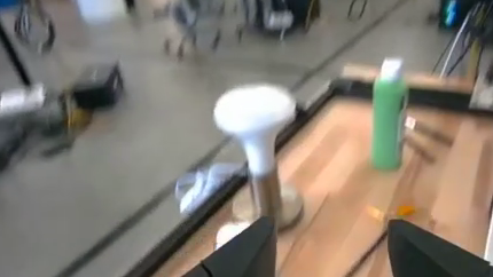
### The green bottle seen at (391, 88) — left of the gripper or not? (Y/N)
N

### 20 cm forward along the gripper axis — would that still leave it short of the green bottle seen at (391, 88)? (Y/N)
Y

